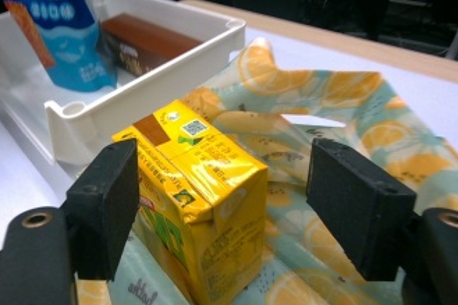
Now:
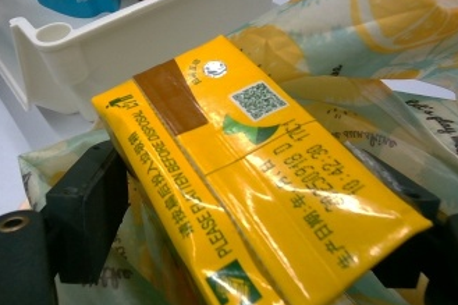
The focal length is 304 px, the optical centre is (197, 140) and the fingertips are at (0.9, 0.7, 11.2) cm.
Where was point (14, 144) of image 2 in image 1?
[42, 192]
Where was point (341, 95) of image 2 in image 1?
[261, 128]
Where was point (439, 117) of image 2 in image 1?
[325, 138]
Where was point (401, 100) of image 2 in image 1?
[299, 129]
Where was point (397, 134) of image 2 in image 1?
[302, 151]
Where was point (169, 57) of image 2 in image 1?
[150, 113]
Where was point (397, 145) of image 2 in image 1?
[303, 158]
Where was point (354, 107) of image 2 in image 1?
[272, 136]
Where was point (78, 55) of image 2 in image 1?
[90, 121]
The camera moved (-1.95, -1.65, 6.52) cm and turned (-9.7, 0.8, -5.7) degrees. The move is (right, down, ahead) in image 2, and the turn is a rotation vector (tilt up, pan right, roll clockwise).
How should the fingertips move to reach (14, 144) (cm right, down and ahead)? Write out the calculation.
In image 1: (42, 192)
Lens distortion: small
Corrected for the turn = (42, 192) rotated by (9.7, -0.8, 5.7) degrees = (36, 125)
Disparity in x = 36 - 14 = 22 px
Pixels from centre = 36 - 197 = -161 px
Depth = (focal length * move right - pixels from centre * move ahead) / disparity = (304 * (-1.95) - (-161) * 6.52) / 22 = (-592.8 - (-1049.72)) / 22 = 456.92 / 22 = 20.8 cm
Right of the camera = (x - centre x) * depth / focal length = (14 - 197) * 20.8 / 304 = -12.5 cm
Down from the camera = (y - centre y) * depth / focal length = (144 - 140) * 20.8 / 304 = 0.3 cm
From the fingertips = (right, down, depth) - fingertips = (-12.5, 0.3, 20.8) - (0.9, 0.7, 11.2) = (-13.4, -0.4, 9.6) cm
Would closing now pinch that exact spot? no
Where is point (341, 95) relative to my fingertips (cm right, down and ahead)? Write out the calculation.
In image 1: (261, 128)
Lens distortion: small
Corrected for the turn = (261, 128) rotated by (9.7, -0.8, 5.7) degrees = (261, 82)
Disparity in x = 261 - 341 = -80 px
Pixels from centre = 261 - 197 = 64 px
Depth = (focal length * move right - pixels from centre * move ahead) / disparity = (304 * (-1.95) - 64 * 6.52) / (-80) = (-592.8 - 417.28) / (-80) = -1010.08 / (-80) = 12.6 cm
Right of the camera = (x - centre x) * depth / focal length = (341 - 197) * 12.6 / 304 = 6.0 cm
Down from the camera = (y - centre y) * depth / focal length = (95 - 140) * 12.6 / 304 = -1.9 cm
From the fingertips = (right, down, depth) - fingertips = (6.0, -1.9, 12.6) - (0.9, 0.7, 11.2) = (5.1, -2.6, 1.4) cm
Would closing now pinch that exact spot? no
